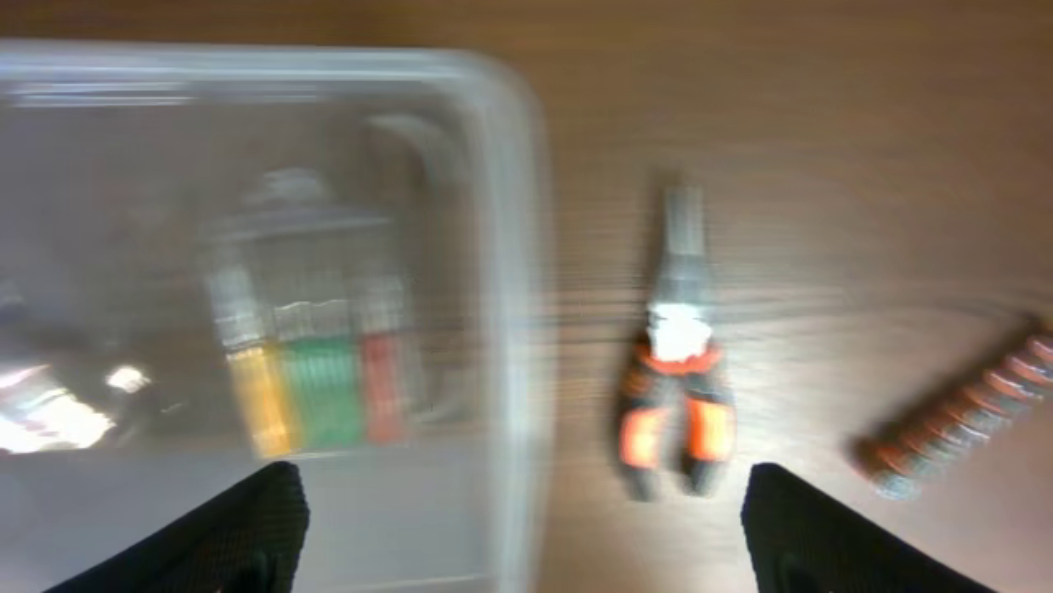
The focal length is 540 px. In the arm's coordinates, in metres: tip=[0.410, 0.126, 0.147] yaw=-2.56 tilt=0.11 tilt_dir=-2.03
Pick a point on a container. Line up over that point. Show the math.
Container: at (272, 205)
Spot straight below the gripper: (489, 247)
Error right in the image ≈ -0.090 m
Error up in the image ≈ 0.021 m
Image right, in the arm's axes = (cos(yaw), sin(yaw)) = (cos(-2.56), sin(-2.56)) = (-0.836, -0.549)
Image up, in the arm's axes = (-sin(yaw), cos(yaw)) = (0.549, -0.836)
Move = error right × image right + error up × image up = -0.090 × (-0.836, -0.549) + 0.021 × (0.549, -0.836) = (0.087, 0.032) m
Goal = tip + move = (0.410, 0.126) + (0.087, 0.032) = (0.497, 0.158) m
Length of the move = √(0.087² + 0.032²) = 0.093 m
Lined up already (within 0.02 m)? 0.093 ≥ 0.02, so no
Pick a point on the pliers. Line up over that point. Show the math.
Pliers: at (675, 364)
Spot straight below the gripper: (489, 247)
Error right in the image ≈ 0.087 m
Error up in the image ≈ -0.056 m
Image right, in the arm's axes = (cos(yaw), sin(yaw)) = (cos(-2.56), sin(-2.56)) = (-0.836, -0.549)
Image up, in the arm's axes = (-sin(yaw), cos(yaw)) = (0.549, -0.836)
Move = error right × image right + error up × image up = 0.087 × (-0.836, -0.549) + (-0.056) × (0.549, -0.836) = (-0.103, -0.001) m
Goal = tip + move = (0.410, 0.126) + (-0.103, -0.001) = (0.307, 0.125) m
Length of the move = √((-0.103)² + (-0.001)²) = 0.103 m
Lined up already (within 0.02 m)? 0.103 ≥ 0.02, so no
